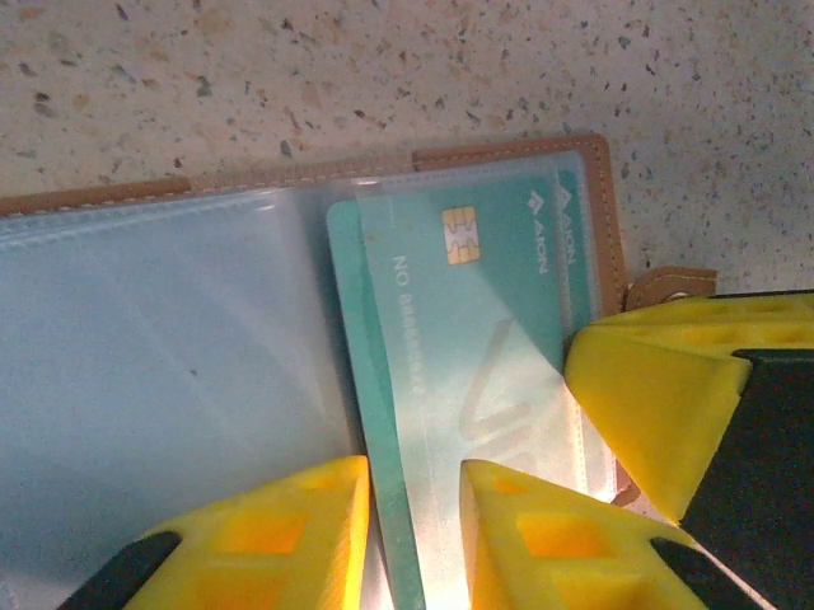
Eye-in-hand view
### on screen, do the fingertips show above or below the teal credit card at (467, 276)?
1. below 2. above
1. below

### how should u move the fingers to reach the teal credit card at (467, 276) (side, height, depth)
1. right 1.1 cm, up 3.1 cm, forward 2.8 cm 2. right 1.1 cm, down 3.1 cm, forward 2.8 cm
1. right 1.1 cm, up 3.1 cm, forward 2.8 cm

